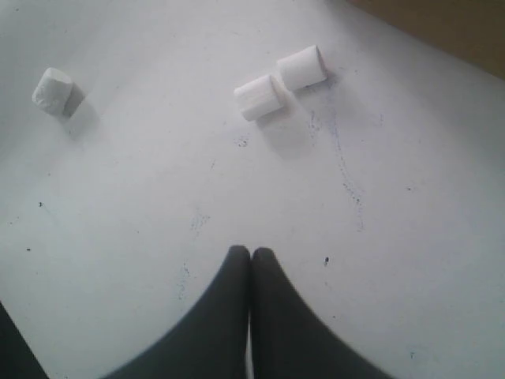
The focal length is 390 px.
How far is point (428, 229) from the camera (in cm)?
23.4
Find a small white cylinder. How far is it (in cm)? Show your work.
Position in the image: (302, 69)
Opposite edges: (282, 76), (322, 61)
Size in the image = √((322 − 282)² + (76 − 61)²) = 43 px
Actual size ≈ 2.6 cm
Distance from the camera = focal length × actual size / size in the image = 390 × 2.6 / 43 = 23.6 cm
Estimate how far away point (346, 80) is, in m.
0.250
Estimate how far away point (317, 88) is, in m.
0.254
